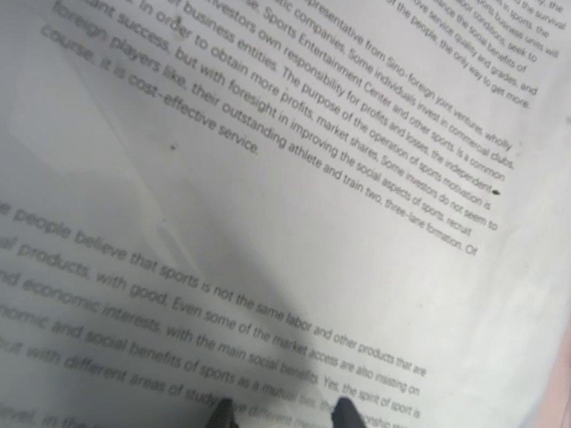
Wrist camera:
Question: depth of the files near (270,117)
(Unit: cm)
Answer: 10.2 centimeters

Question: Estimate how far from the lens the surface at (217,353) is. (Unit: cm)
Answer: 9.7 centimeters

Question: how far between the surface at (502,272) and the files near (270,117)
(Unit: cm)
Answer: 10.2 centimeters

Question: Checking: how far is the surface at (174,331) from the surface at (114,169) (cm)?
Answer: 4.1 centimeters

